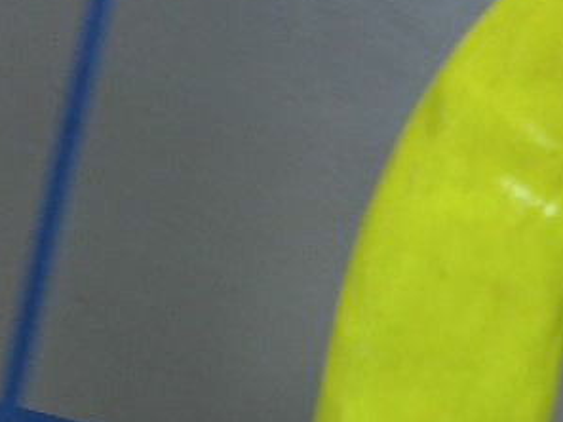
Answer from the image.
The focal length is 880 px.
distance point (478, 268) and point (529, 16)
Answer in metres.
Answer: 0.032
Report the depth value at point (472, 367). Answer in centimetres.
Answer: 10.7
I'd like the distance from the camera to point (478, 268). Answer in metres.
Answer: 0.107
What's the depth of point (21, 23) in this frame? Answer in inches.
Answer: 15.5
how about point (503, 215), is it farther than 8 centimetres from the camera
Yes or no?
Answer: yes
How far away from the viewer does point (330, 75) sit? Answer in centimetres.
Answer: 38.5
